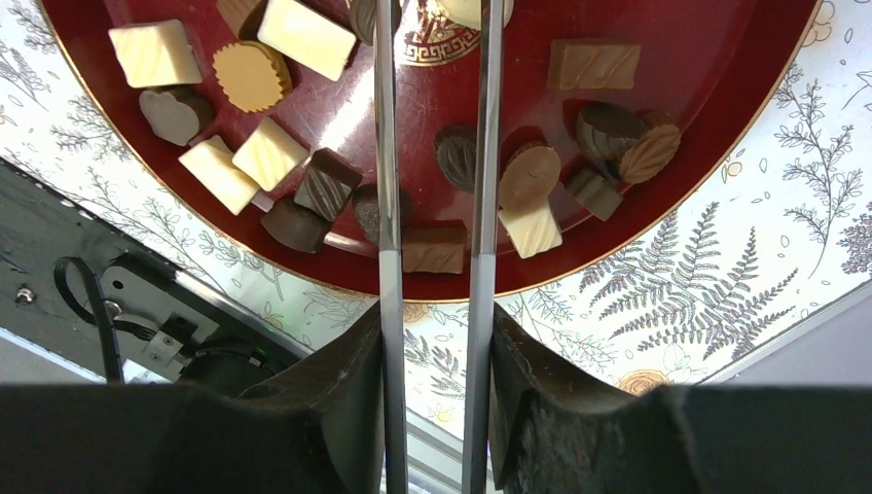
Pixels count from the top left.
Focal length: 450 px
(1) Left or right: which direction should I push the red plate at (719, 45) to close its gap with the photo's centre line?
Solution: left
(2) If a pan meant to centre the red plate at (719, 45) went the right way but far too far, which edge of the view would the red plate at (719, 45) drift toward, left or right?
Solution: left
